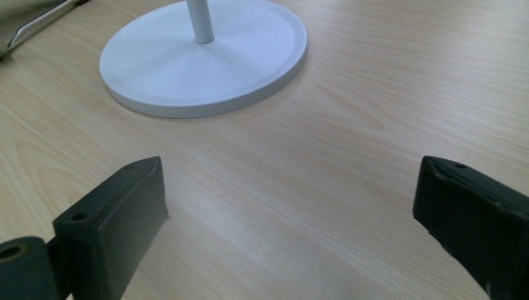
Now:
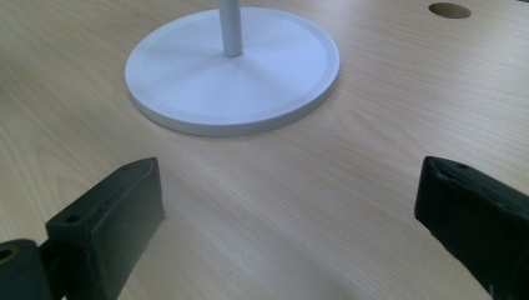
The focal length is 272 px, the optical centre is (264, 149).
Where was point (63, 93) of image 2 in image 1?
[39, 90]
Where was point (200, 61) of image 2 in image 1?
[172, 50]
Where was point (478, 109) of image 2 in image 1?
[438, 74]
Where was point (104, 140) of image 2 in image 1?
[82, 130]
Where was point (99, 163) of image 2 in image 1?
[78, 150]
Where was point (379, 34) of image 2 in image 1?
[346, 13]
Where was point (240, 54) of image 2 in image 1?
[211, 40]
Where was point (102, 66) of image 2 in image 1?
[78, 62]
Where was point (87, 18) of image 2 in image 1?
[60, 17]
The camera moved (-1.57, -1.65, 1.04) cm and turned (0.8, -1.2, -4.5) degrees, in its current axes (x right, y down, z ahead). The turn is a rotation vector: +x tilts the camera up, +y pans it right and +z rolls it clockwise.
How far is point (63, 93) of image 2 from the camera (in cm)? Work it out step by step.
Match in image 1: (39, 90)
Lens distortion: small
Without the rotation = (39, 90) rotated by (-0.8, 1.2, 4.5) degrees = (54, 78)
Parallax in y = 78 - 93 = -15 px
Pixels from centre = 78 - 149 = -71 px
Depth = (focal length × move down - pixels from centre × move ahead) / parallax = (272 × (-1.65) - (-71) × 1.04) / (-15) = (-448.8 - (-73.84)) / (-15) = -374.96 / (-15) = 25.0 cm
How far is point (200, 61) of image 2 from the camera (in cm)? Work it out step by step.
Match in image 1: (172, 50)
Lens distortion: small
Without the rotation = (172, 50) rotated by (-0.8, 1.2, 4.5) degrees = (187, 48)
Parallax in x = 187 - 200 = -13 px
Pixels from centre = 187 - 264 = -77 px
Depth = (focal length × move right - pixels from centre × move ahead) / parallax = (272 × (-1.57) - (-77) × 1.04) / (-13) = (-427.04 - (-80.08)) / (-13) = -346.96 / (-13) = 26.7 cm
